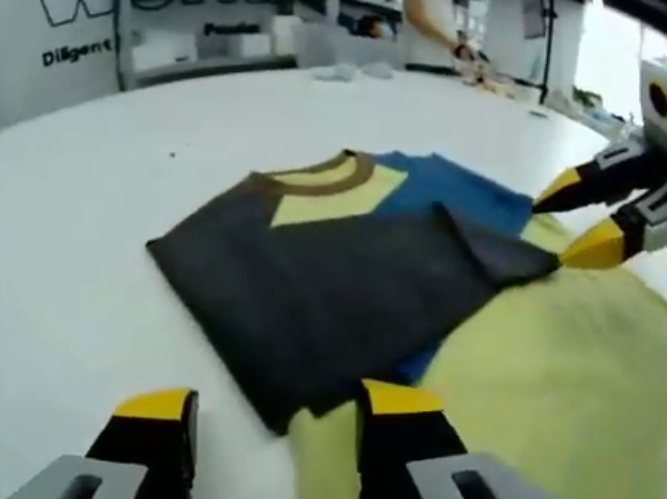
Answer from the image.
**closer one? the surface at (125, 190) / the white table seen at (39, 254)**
white table seen at (39, 254)

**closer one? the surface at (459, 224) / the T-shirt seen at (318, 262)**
T-shirt seen at (318, 262)

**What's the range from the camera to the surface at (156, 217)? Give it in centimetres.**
23.0

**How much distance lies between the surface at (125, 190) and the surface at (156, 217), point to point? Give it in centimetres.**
7.1

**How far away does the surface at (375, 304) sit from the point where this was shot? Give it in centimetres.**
17.9

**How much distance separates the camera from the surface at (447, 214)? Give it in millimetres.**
266

